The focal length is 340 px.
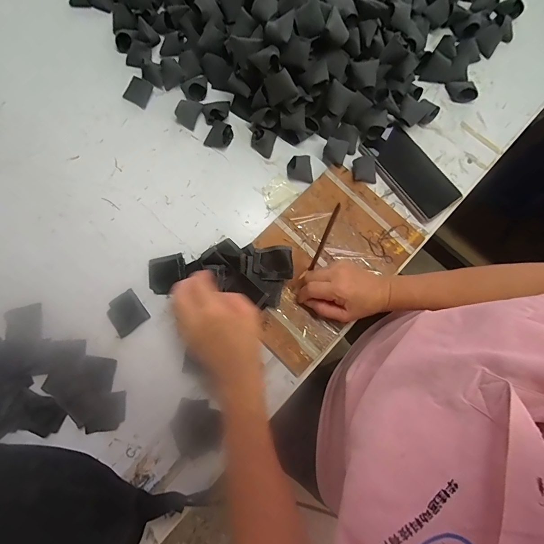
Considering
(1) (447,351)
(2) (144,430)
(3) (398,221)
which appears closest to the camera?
(1) (447,351)

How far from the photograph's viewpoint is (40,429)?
1.457ft

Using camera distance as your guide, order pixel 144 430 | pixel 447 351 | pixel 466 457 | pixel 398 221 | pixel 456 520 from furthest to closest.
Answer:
1. pixel 398 221
2. pixel 144 430
3. pixel 447 351
4. pixel 466 457
5. pixel 456 520

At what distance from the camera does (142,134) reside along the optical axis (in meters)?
0.536

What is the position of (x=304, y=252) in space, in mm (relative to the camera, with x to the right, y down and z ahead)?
(46, -28, 486)

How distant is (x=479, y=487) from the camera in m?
0.209

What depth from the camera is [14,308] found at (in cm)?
47.7

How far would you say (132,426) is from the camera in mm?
453

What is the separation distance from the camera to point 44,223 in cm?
50.4

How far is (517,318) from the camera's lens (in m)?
0.274

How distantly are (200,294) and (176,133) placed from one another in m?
0.315

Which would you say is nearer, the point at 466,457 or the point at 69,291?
the point at 466,457

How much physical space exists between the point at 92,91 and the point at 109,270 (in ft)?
0.999

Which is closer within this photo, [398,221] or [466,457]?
[466,457]

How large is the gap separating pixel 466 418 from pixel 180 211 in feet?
1.422

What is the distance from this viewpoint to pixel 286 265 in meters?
0.453

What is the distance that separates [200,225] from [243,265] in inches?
4.03

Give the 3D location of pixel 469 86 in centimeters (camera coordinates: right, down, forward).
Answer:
(31.4, -29.5, 53.5)

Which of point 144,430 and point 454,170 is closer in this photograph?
point 144,430

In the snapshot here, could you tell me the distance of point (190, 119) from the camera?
0.531 m

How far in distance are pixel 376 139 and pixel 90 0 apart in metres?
0.536

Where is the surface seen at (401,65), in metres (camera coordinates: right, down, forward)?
(0.195, -0.312, 0.509)

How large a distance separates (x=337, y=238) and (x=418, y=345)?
205 millimetres
